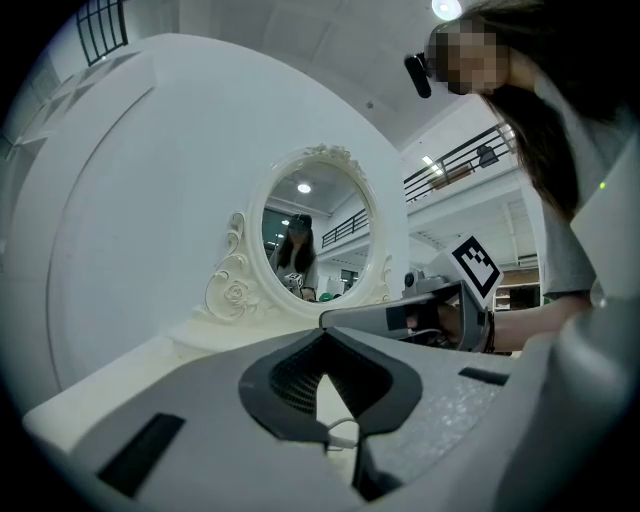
A string stretched from point (202,226) to point (327,126) would measure 75.0 cm.
Judging by eye, point (385,177) is 77.4 cm from the camera.
In the depth comparison of point (327,126) and point (242,132), the closer one is point (242,132).
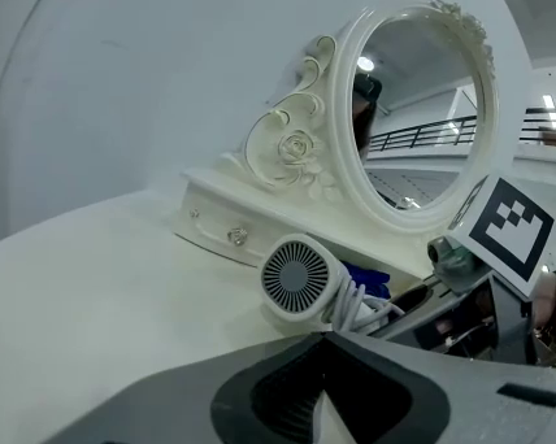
A string stretched from point (309,213) to the dryer at (295,279) would measure 25.0 cm.
Judging by eye, the dryer at (295,279) is 14.8 cm from the camera.
In the depth comparison of point (444,282) and point (282,235), the closer one is point (444,282).
